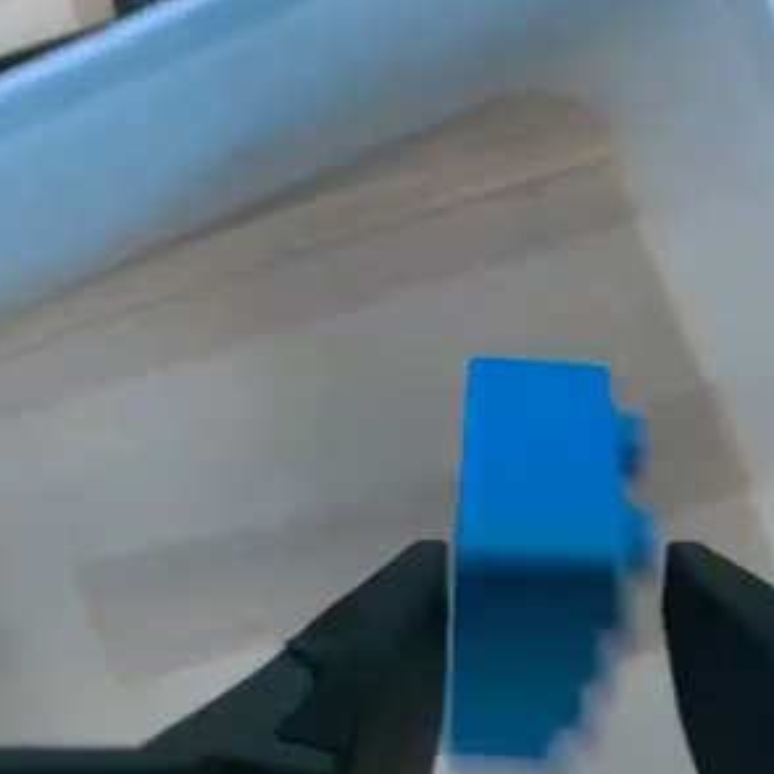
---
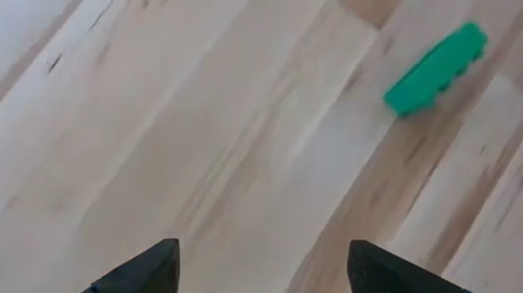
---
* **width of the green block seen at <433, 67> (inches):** 1
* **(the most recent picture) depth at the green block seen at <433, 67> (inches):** 10
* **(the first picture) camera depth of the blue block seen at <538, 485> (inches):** 4
